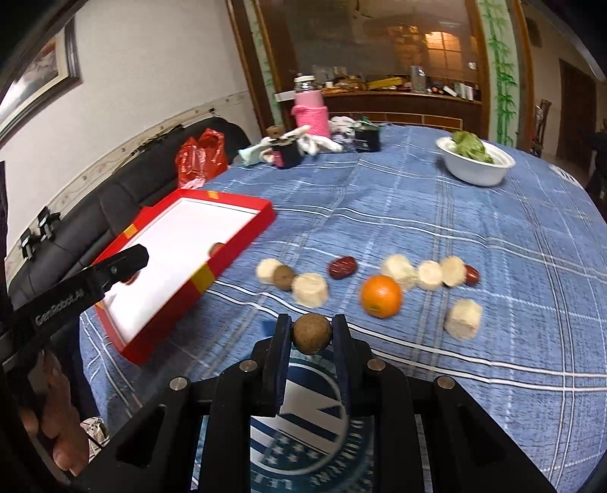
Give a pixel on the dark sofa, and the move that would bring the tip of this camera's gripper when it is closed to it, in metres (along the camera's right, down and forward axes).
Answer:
[125,197], offset (-0.934, -0.358, 0.752)

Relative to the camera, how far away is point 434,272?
0.613ft

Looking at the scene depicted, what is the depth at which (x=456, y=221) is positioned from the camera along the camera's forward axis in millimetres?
248

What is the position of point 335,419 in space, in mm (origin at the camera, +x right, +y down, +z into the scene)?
(17, 106, 129)

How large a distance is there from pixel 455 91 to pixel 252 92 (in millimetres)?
1338

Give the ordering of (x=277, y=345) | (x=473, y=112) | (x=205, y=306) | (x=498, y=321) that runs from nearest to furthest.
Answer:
(x=277, y=345) < (x=498, y=321) < (x=205, y=306) < (x=473, y=112)

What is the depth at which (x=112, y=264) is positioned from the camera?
0.116 metres

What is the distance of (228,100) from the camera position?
4.695 ft

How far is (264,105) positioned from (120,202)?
122.8 centimetres

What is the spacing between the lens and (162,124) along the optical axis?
1.099 meters

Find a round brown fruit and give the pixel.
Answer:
(311, 334)

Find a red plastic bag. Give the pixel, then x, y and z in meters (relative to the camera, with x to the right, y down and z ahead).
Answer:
[200, 157], at (-0.470, -0.447, 0.860)

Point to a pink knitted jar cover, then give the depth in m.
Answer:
[310, 115], 0.479 m

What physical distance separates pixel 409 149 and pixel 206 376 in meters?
0.524

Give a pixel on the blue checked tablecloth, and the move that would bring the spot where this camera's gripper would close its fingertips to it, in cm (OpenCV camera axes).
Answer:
[417, 212], offset (13.6, -9.9, 14.2)

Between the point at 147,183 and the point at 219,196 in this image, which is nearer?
the point at 219,196

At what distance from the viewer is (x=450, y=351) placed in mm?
145

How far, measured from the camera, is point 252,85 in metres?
1.308

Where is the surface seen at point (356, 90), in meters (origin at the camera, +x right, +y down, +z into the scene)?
(0.256, -0.930, 1.011)

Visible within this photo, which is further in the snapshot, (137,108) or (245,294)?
(137,108)

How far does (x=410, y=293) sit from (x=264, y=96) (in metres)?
1.814

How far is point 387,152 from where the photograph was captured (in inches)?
16.93
